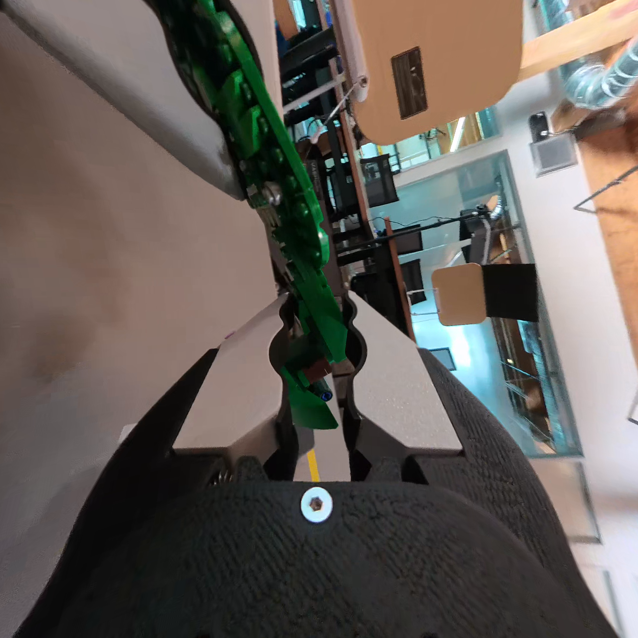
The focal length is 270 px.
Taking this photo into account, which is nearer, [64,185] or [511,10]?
[64,185]

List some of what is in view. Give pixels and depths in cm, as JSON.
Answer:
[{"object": "curved green leaf", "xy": [310, 414], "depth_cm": 13.1}, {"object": "brown block", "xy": [316, 372], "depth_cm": 13.3}]

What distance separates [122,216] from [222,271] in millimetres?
97

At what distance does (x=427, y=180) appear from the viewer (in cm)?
358.3

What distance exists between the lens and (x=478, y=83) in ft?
1.210

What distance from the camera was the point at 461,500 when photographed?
0.052 metres

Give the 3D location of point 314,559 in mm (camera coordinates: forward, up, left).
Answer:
(43, -39, 1)

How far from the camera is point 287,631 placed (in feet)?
0.122

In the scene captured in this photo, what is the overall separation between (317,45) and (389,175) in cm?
203.7

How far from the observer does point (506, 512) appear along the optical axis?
5.2 cm

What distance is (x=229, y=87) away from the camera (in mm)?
75

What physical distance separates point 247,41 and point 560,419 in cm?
447.9

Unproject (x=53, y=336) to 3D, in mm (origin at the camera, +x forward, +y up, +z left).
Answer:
(126, -8, 125)

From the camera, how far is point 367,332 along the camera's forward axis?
0.334ft

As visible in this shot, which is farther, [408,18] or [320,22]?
[320,22]

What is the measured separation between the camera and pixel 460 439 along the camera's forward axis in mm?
65

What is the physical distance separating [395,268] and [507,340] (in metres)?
2.872

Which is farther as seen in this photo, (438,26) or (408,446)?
(438,26)
